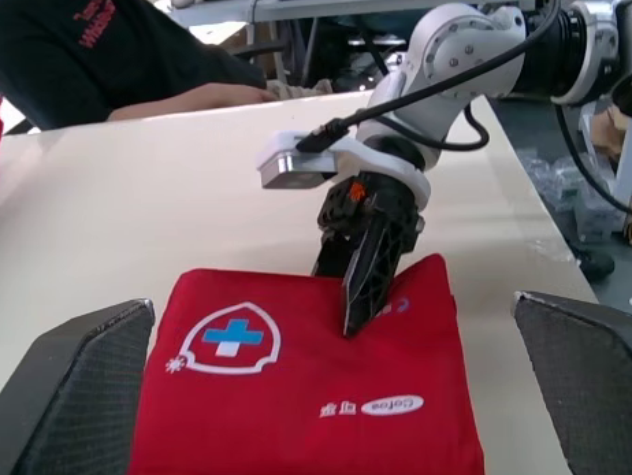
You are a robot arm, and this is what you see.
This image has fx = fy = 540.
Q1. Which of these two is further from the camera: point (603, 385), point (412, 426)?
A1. point (412, 426)

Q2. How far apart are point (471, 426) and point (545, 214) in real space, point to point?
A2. 24.8 cm

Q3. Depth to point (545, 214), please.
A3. 43.8 cm

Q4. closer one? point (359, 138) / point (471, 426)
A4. point (471, 426)

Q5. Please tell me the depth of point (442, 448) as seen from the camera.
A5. 23.2 cm

